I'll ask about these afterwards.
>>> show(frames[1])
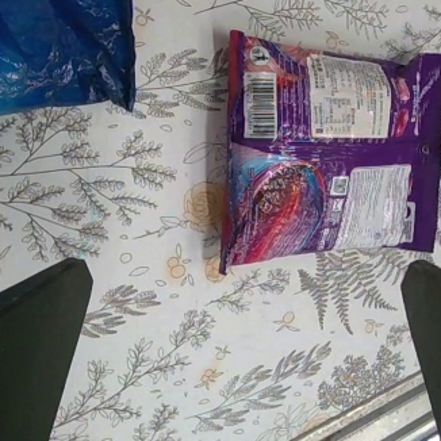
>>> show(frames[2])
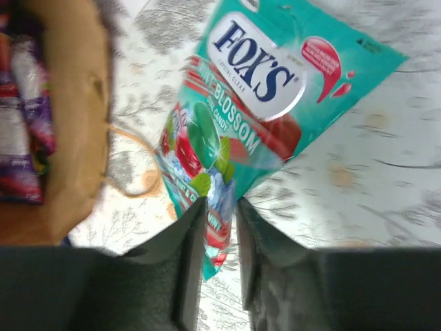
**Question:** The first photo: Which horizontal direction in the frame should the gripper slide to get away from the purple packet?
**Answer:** Left.

